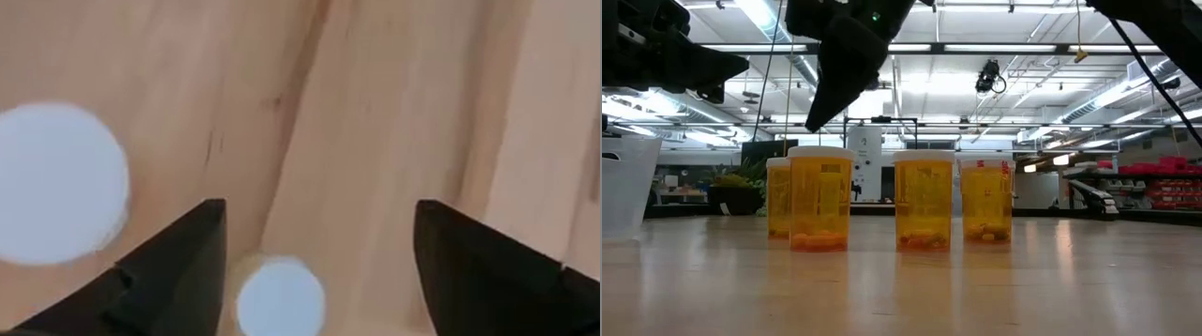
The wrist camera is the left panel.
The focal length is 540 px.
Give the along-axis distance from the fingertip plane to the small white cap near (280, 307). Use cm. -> 3.0 centimeters
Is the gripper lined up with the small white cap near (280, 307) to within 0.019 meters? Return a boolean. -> False
